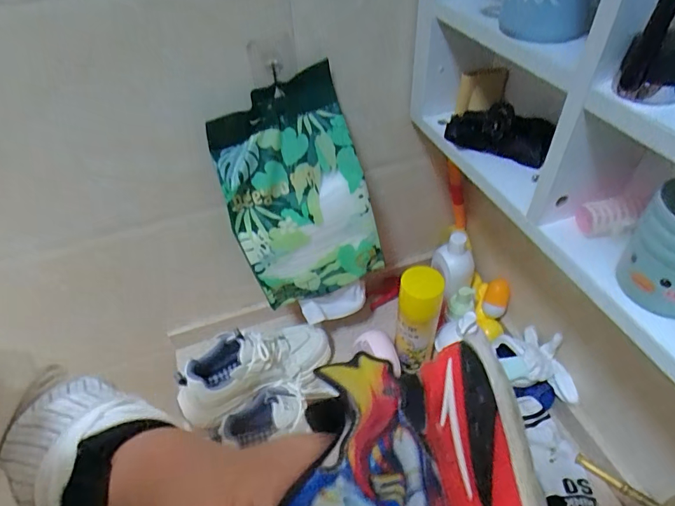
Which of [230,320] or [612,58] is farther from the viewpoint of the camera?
[230,320]

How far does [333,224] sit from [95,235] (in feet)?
1.13

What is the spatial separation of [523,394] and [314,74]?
1.811ft

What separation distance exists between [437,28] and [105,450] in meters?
0.54

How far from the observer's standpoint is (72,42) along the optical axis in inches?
15.10

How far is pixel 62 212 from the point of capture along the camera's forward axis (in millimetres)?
596

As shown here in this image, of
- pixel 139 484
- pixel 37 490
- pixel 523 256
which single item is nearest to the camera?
pixel 139 484

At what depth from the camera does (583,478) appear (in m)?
0.61

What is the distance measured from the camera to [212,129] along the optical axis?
520mm

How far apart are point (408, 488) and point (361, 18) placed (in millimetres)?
534

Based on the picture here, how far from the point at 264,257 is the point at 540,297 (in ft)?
1.44

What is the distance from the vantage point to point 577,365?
63.4cm

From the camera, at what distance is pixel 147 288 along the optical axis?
0.72 meters

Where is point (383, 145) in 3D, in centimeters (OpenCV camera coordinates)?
(6.9, -16.2, 64.1)

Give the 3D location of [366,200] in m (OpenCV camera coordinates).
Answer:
(0.042, -0.075, 0.614)

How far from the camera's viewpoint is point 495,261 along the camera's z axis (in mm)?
754

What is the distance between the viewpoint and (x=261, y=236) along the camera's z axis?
608mm

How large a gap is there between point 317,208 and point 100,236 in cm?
31.9

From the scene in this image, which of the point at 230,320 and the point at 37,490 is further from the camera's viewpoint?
the point at 230,320

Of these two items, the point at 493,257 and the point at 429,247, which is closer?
the point at 493,257

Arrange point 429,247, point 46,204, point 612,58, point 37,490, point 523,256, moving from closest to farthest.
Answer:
1. point 37,490
2. point 612,58
3. point 46,204
4. point 523,256
5. point 429,247

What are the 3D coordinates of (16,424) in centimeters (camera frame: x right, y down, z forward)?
(-18.9, 10.1, 25.2)

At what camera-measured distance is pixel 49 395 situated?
0.27 m
